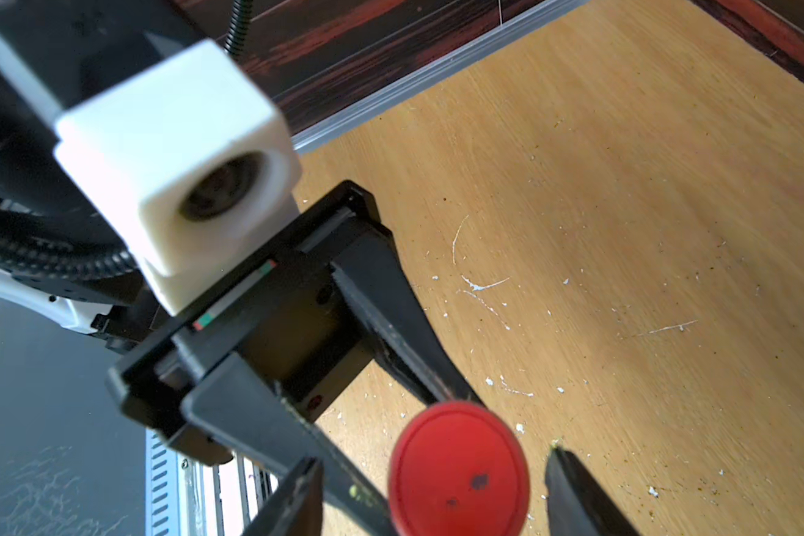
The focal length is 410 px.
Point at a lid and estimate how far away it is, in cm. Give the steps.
Pixel: (457, 491)
Opposite edges: (387, 486), (529, 486)
Apparent size = 529 - 387 = 142 px
Actual size ~ 3.3 cm
Distance from the camera = focal length * actual size / apparent size = 410 * 3.3 / 142 = 9.5 cm
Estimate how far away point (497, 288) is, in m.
0.464
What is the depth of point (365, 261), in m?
0.142
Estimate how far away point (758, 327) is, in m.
0.378
